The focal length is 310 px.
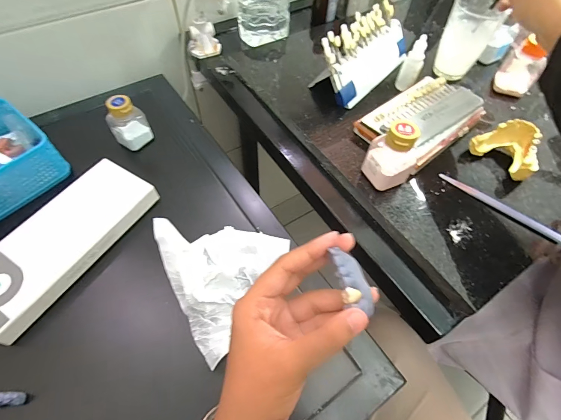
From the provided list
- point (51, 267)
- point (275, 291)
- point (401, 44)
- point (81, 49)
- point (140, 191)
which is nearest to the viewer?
point (275, 291)

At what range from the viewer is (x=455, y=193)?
349mm

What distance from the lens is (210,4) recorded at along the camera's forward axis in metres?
0.446

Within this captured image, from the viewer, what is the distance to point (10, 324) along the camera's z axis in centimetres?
30.0

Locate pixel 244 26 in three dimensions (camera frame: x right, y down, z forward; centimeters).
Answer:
(-6.0, -30.3, 51.0)

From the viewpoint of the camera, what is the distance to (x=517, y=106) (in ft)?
1.423

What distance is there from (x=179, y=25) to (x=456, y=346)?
2.471 feet

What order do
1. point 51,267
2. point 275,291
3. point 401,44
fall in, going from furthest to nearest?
point 401,44, point 51,267, point 275,291

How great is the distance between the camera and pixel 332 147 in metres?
0.384

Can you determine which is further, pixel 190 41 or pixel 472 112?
pixel 190 41

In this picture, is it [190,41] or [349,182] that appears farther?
[190,41]

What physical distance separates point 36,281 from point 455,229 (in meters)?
0.444

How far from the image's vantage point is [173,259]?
321mm

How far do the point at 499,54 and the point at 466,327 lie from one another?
0.456 metres

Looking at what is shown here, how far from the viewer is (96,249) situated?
35.7 centimetres

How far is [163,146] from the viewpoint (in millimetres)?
475

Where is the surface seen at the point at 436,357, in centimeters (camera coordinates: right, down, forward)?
(30.3, 28.8, 60.3)

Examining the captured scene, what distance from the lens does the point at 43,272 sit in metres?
0.330

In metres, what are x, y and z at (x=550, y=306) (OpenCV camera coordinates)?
(0.422, 0.151, 0.483)

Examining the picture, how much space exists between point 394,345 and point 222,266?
258mm

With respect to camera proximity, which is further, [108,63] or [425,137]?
[108,63]

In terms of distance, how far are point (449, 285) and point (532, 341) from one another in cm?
32.9

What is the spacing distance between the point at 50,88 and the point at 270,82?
386 mm
